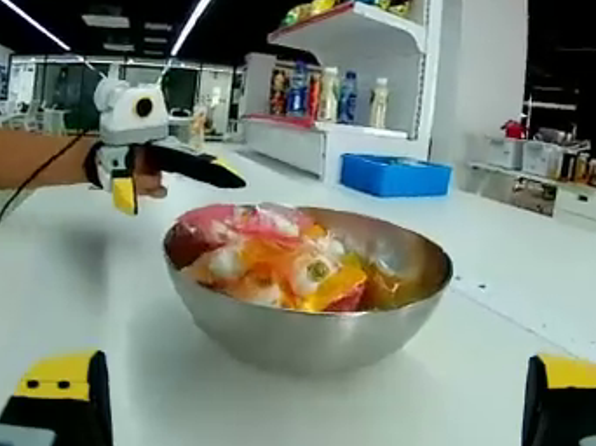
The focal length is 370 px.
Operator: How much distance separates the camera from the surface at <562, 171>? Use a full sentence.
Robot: From where the picture was taken, the surface at <562, 171> is about 195.3 cm away.
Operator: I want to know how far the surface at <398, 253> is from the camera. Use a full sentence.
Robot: The scene depth at the surface at <398, 253> is 29.6 cm.
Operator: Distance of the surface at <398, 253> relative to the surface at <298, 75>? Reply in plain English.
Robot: Straight-line distance, the surface at <298, 75> to the surface at <398, 253>: 107.7 cm.
